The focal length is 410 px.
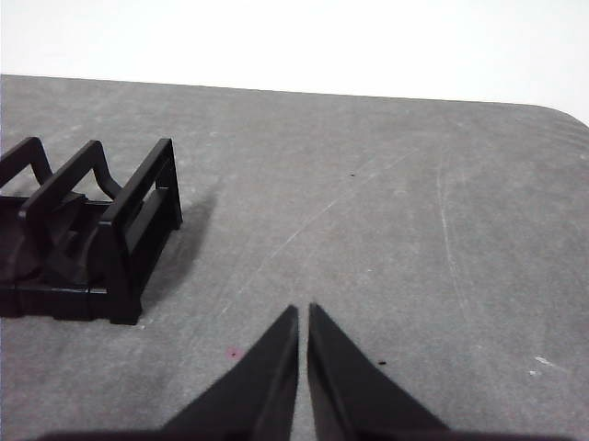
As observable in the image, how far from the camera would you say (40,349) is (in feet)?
0.809

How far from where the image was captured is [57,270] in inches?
9.95

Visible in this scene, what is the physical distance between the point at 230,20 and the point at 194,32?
0.197 feet

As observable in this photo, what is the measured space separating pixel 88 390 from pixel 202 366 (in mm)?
60

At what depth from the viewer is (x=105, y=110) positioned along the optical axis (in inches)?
22.51

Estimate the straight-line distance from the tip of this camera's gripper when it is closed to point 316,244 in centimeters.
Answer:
22.5

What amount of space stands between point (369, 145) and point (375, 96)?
0.688 feet

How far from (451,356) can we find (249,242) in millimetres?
174

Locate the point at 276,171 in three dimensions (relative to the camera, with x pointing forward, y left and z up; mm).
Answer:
(454, 28, 53)

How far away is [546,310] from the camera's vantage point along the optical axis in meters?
0.298

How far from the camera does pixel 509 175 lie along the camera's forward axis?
18.89 inches

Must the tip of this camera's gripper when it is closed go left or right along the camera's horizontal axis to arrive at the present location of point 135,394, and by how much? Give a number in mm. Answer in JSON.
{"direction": "left", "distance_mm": 91}

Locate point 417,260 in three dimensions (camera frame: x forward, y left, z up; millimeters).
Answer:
(338, -94, -34)

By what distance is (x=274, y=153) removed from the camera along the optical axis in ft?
1.615

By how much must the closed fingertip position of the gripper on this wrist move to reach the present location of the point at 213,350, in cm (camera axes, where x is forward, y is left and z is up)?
(13.0, 5.4, -5.1)

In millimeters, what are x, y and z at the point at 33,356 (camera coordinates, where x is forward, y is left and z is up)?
(242, 156, -80)

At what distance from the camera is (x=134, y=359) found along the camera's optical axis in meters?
0.245

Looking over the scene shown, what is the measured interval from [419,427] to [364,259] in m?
0.272

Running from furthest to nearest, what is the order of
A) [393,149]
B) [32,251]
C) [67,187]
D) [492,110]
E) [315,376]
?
1. [492,110]
2. [393,149]
3. [67,187]
4. [32,251]
5. [315,376]

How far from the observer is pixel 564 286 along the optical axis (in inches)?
12.65

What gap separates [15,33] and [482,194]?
2.396ft

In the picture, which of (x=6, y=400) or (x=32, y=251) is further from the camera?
(x=32, y=251)

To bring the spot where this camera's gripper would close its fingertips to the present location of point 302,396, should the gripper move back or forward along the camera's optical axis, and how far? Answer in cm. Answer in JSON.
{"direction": "forward", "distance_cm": 10.9}

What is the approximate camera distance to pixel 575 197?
443 millimetres

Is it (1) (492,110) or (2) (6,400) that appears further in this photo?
(1) (492,110)

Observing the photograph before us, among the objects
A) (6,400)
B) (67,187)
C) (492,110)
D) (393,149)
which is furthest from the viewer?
(492,110)
